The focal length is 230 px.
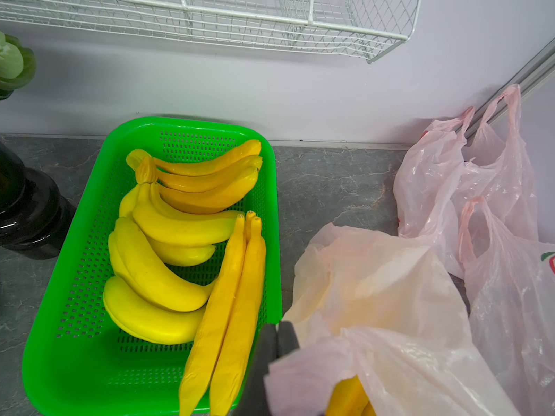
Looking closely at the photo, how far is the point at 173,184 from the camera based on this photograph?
1.317ft

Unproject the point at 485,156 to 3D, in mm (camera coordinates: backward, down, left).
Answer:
(-541, -110, -469)

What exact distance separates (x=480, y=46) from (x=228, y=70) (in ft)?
1.557

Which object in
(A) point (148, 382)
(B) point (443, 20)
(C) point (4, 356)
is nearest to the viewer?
(A) point (148, 382)

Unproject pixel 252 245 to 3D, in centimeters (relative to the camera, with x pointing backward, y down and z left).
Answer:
(-30.7, 4.6, 3.4)

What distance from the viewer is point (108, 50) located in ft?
1.191

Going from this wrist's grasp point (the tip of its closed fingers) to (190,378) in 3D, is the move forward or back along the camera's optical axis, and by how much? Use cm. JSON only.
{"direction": "forward", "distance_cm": 13.3}

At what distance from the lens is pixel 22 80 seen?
0.757 ft

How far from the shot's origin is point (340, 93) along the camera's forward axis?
1.615 feet

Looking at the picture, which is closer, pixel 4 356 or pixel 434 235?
pixel 4 356

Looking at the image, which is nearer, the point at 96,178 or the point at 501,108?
the point at 96,178

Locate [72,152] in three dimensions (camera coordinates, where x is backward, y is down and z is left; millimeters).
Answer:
(-437, -101, 397)

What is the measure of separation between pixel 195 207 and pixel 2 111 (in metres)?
0.407

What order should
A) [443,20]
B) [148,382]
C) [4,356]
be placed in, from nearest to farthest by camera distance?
[148,382], [4,356], [443,20]

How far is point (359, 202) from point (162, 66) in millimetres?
454

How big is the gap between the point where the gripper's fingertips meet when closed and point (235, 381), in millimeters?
183

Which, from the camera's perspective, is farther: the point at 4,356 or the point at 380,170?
the point at 380,170

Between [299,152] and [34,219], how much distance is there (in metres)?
0.466

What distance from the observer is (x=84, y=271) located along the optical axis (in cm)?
28.7

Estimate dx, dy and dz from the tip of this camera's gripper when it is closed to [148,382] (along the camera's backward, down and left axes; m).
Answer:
(-0.170, 0.138, 0.146)

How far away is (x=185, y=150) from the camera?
42.7 cm

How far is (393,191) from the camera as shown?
53.3 cm

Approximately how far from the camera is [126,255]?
28.0cm

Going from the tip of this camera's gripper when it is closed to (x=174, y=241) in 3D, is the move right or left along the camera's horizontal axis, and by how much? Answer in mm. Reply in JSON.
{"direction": "left", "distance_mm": 138}

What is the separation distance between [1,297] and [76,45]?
365mm

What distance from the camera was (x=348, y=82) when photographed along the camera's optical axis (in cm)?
47.2

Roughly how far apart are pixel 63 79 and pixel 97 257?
306mm
